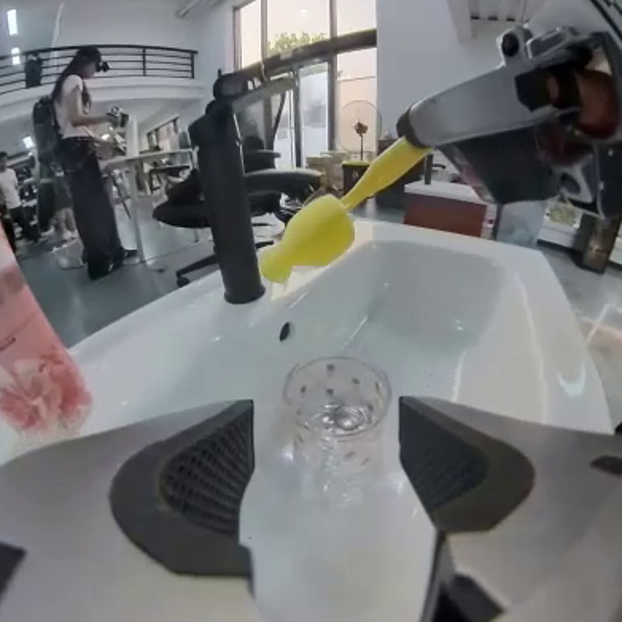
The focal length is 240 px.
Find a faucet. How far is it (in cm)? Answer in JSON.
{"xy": [213, 132], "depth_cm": 17.3}
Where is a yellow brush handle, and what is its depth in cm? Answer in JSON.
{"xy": [401, 155], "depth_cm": 11.8}
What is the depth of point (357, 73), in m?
3.208
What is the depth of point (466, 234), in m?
1.070
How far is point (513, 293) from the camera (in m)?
0.278
